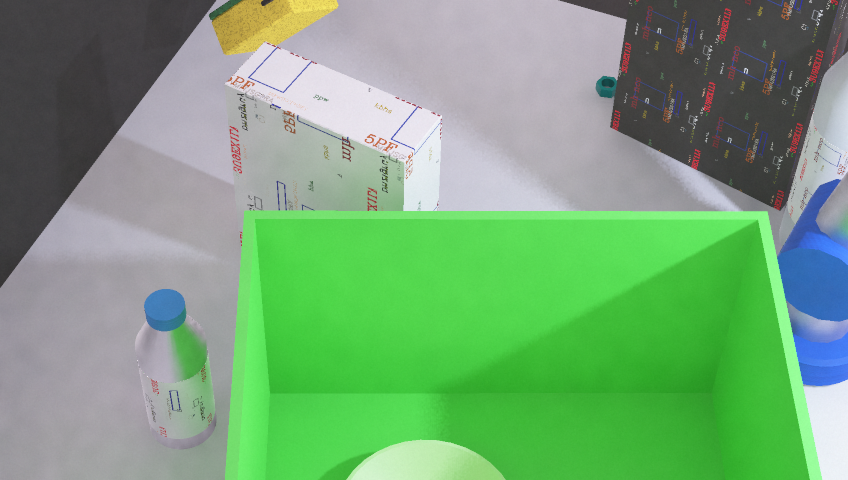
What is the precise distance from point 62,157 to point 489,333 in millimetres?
430

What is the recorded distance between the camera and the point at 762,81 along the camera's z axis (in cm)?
139.7

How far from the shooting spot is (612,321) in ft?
4.177

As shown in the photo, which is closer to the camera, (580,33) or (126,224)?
(126,224)

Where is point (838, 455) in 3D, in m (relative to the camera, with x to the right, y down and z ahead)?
(0.334, 0.174, 1.315)

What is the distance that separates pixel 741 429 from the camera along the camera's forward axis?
4.060 feet

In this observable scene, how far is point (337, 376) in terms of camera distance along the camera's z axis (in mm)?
1322

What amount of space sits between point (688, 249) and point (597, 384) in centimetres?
17.8

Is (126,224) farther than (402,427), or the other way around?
(126,224)

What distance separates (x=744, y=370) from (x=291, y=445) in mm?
362

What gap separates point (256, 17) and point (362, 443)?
1.277 feet

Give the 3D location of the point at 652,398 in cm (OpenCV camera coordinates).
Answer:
(18.8, 13.0, 134.4)

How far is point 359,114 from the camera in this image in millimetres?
1274

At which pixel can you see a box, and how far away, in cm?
[326, 141], 127.6 cm

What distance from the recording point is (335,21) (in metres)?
1.639

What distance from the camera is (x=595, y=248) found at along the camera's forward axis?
1206 millimetres

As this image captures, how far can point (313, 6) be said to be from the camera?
142.2 cm

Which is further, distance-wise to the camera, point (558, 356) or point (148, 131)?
point (148, 131)
